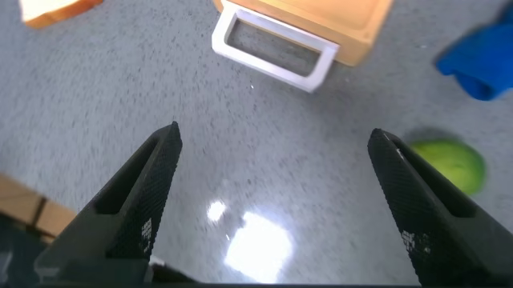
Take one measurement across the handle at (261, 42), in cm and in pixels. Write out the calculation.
Actual span ≈ 14.6 cm
Opposite edges: (217, 25), (328, 70)
Span in pixels = √((328 - 217)² + (70 - 25)²) = 120 px
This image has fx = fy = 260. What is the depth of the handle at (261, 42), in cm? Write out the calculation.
Depth = focal length × actual span / span in pixels = 260 × 14.6 / 120 = 31.6 cm
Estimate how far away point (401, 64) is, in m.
0.33
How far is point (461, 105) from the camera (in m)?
0.32
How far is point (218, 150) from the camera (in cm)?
36.0
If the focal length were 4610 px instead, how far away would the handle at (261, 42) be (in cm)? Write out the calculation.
Depth = focal length × actual span / span in pixels = 4610 × 14.6 / 120 = 560.9 cm
